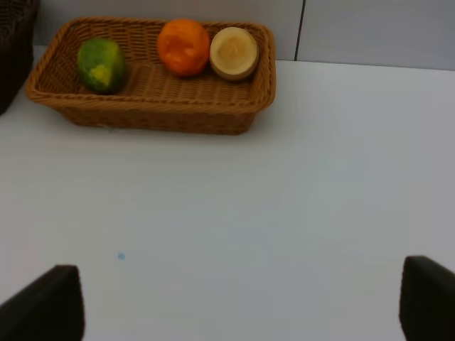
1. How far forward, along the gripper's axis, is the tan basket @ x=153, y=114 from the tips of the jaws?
39.8 centimetres.
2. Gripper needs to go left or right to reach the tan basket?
Left.
